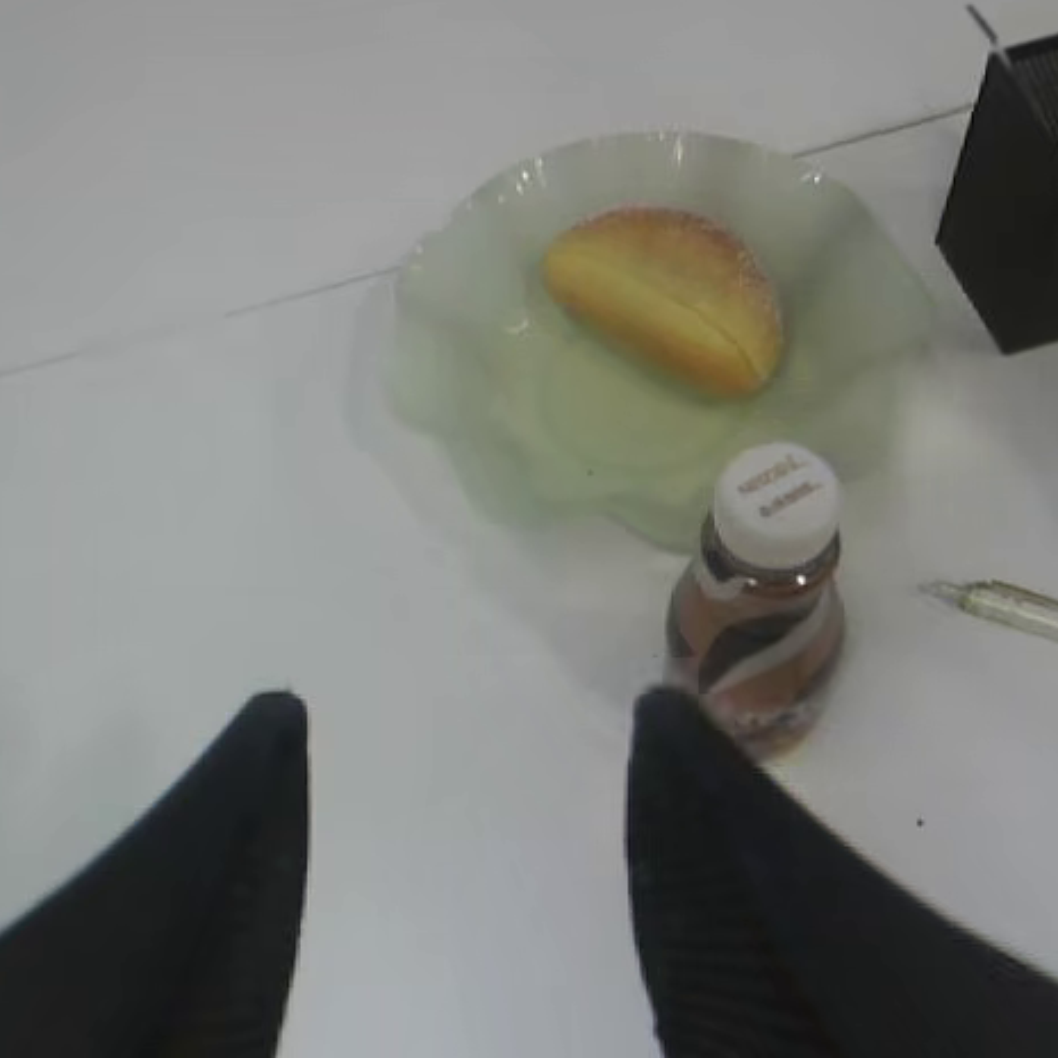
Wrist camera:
- I'm about to grab the pale green plate. How wide is it?
(A) 96 mm
(B) 210 mm
- (B) 210 mm
- What's the actual width across the bread?
(A) 32 mm
(B) 16 mm
(C) 64 mm
(D) 127 mm
- (C) 64 mm
- Need to know how long the bread is before moving on.
(A) 188 mm
(B) 106 mm
- (B) 106 mm
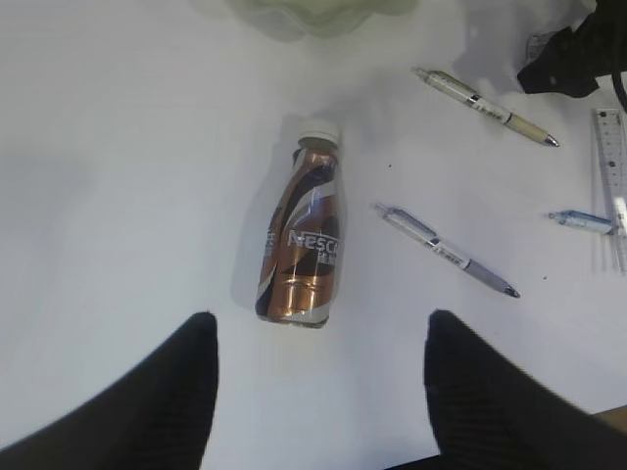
- I'm about to grab the brown Nescafe coffee bottle. How wide is it?
(A) 110 mm
(B) 25 mm
(C) 52 mm
- (C) 52 mm
